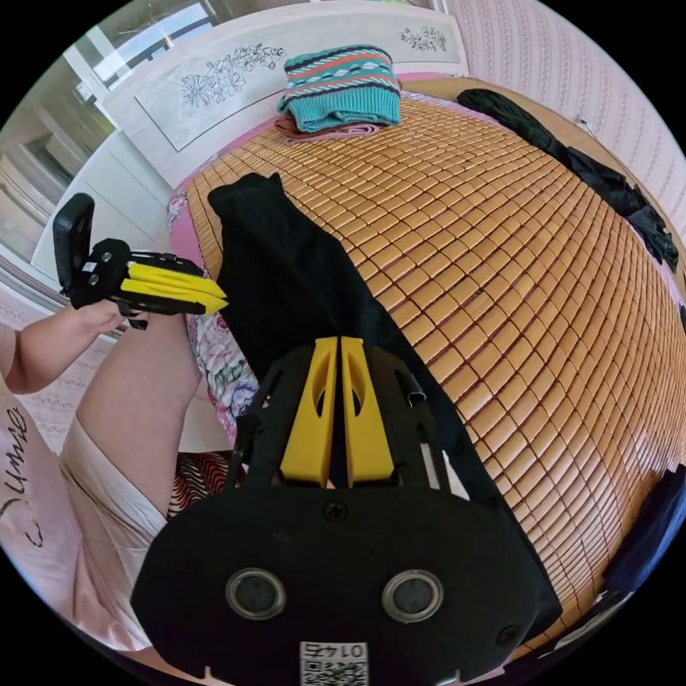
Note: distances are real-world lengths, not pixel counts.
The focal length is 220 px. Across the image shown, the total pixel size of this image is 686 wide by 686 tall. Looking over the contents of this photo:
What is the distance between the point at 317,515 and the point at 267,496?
14mm

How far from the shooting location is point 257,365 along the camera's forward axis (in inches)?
9.86

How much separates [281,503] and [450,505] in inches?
1.71

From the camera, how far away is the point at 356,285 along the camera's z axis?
242 mm

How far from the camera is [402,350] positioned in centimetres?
22.0

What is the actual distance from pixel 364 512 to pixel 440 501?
20 millimetres

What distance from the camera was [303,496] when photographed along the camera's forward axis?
47 millimetres

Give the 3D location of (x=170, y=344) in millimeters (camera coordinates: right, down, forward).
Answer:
(-286, 4, 295)

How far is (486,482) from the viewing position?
0.536 feet

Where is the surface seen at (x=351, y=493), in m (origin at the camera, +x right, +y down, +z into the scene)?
(0.002, 0.038, 0.048)

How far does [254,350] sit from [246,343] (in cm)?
1.8

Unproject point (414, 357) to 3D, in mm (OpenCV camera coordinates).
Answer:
(74, 14, 217)

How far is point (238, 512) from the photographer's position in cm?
4.1

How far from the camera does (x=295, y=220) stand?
0.970 ft

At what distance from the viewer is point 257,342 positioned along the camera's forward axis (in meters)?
0.26

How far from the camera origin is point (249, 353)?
0.843 feet
